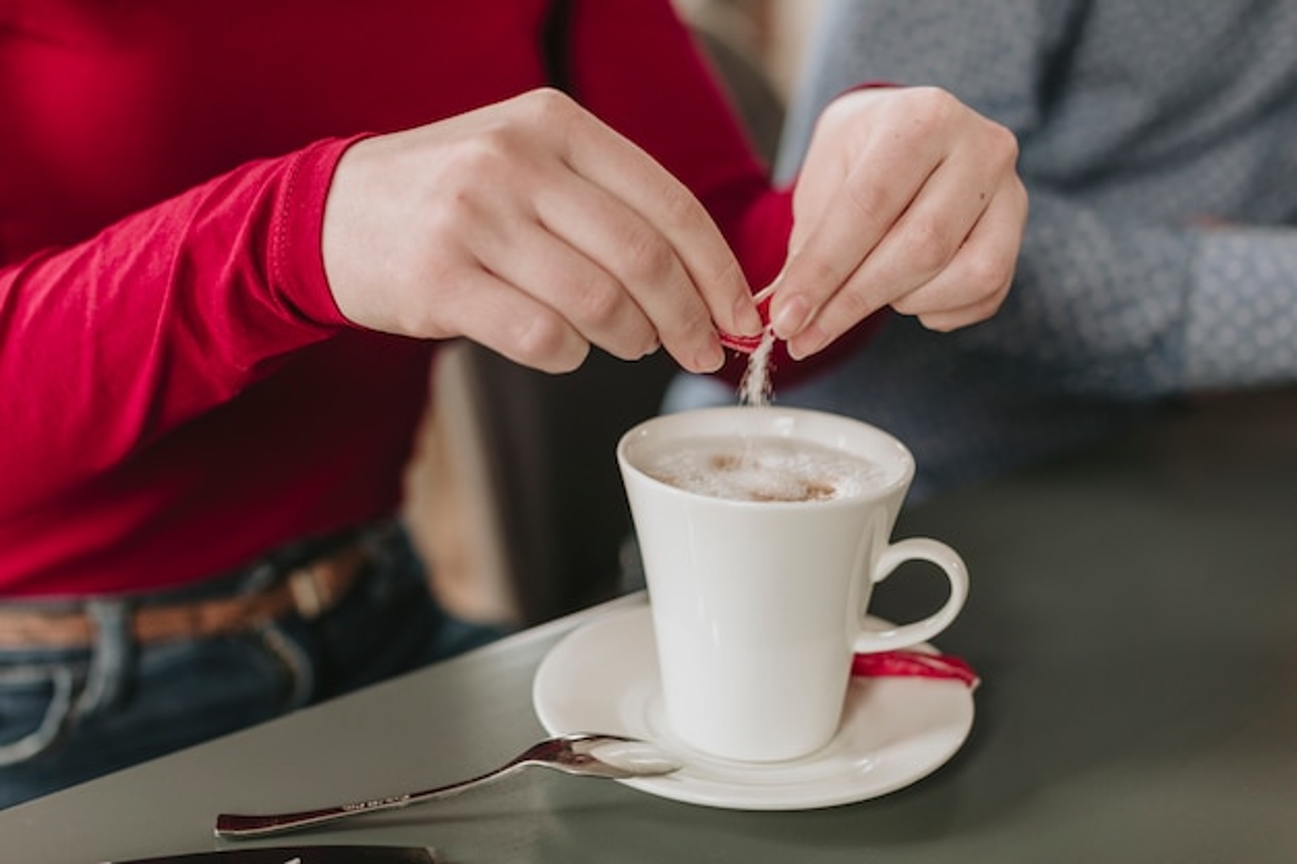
- the white coffee cup physical width: 92 millimeters
- the metal spoon long side: 128 millimeters
- direct distance the metal spoon at x=539, y=755–the white coffee cup at x=771, y=581: 82 millimeters
- real length of the white saucer: 125 millimeters
- depth to the white coffee cup: 562 millimeters
